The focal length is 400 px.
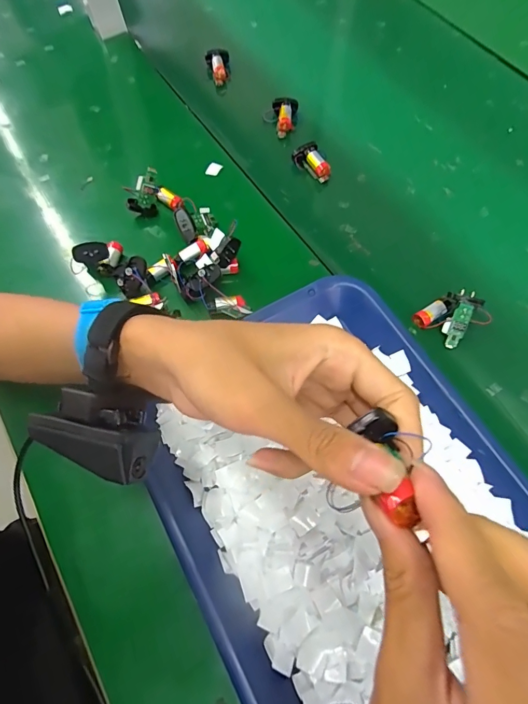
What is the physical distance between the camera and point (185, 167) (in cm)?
47.9

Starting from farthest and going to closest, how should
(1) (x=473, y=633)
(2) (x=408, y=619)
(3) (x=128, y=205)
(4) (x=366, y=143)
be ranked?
(4) (x=366, y=143)
(3) (x=128, y=205)
(2) (x=408, y=619)
(1) (x=473, y=633)

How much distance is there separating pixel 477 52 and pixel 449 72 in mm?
81

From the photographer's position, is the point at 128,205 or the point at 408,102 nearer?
the point at 128,205

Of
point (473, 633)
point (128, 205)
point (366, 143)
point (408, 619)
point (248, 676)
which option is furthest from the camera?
point (366, 143)

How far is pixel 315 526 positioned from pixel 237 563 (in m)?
0.064

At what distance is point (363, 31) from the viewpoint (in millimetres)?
592

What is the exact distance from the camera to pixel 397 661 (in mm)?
130

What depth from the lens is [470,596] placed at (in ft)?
0.356

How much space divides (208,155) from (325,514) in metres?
0.424

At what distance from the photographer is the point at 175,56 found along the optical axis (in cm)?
67.5

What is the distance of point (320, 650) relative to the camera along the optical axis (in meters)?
0.272

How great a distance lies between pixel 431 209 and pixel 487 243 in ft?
0.235

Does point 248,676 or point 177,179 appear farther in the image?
point 177,179

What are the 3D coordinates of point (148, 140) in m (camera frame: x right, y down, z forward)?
(-0.145, -0.265, 0.497)

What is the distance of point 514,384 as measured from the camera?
0.369m

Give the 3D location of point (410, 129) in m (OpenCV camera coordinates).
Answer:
(0.187, -0.286, 0.508)

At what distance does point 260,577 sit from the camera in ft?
0.966

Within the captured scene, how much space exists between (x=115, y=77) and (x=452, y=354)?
22.52 inches

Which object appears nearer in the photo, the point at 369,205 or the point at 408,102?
the point at 369,205

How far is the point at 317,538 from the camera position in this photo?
0.298 metres

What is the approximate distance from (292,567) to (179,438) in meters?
0.133

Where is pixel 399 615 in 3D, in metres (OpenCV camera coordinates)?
(0.046, 0.089, 0.134)
